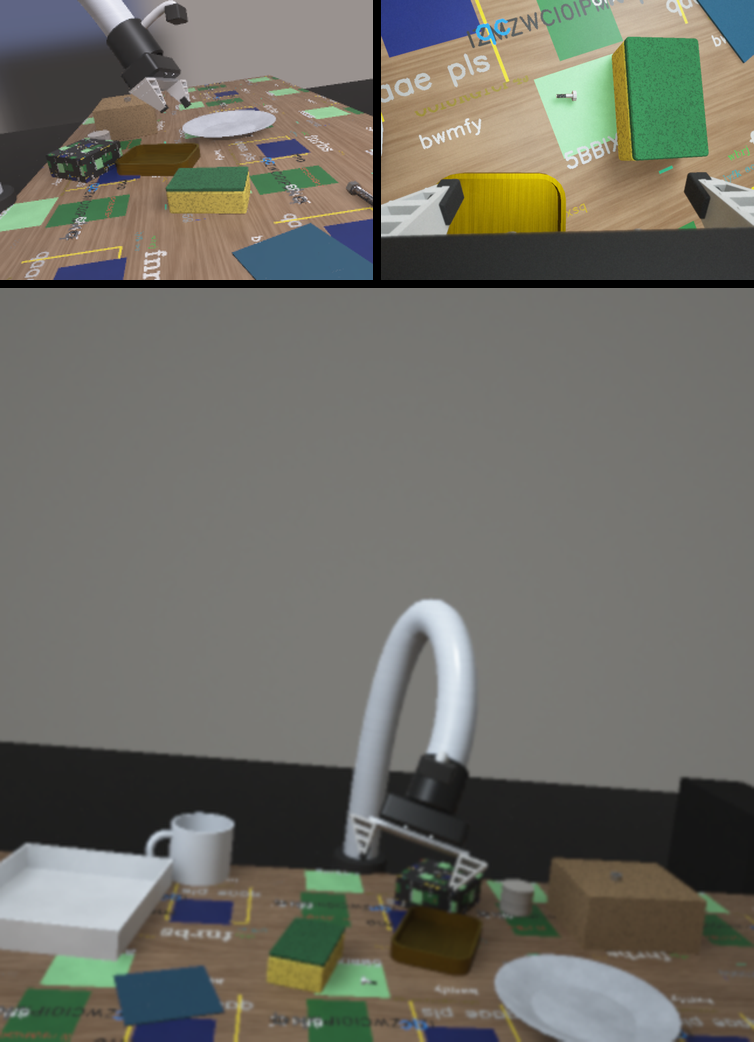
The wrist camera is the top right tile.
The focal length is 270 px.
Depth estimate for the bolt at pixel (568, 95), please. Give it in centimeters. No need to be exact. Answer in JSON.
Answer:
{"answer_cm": 24}
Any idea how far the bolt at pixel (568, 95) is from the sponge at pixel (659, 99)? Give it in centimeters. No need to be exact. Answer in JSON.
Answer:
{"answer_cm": 8}
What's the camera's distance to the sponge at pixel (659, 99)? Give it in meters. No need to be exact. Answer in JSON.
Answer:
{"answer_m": 0.22}
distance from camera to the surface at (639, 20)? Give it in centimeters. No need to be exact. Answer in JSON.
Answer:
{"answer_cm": 27}
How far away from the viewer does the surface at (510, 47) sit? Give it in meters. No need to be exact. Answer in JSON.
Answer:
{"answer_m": 0.24}
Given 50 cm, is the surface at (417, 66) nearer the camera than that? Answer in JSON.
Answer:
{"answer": true}
